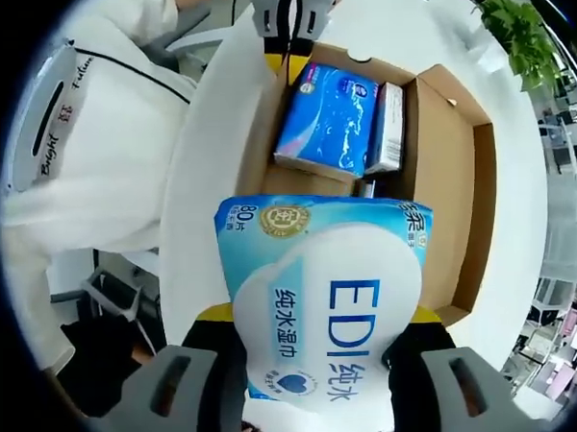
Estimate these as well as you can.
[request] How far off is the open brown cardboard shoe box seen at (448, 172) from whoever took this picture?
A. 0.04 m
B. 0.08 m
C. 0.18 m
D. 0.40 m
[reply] C
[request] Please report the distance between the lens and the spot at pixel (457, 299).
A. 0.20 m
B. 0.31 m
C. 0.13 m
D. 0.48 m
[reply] A
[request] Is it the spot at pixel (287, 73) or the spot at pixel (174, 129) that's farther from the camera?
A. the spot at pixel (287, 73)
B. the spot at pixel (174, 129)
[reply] B
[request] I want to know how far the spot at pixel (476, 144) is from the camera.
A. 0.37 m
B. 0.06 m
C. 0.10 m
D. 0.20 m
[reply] D
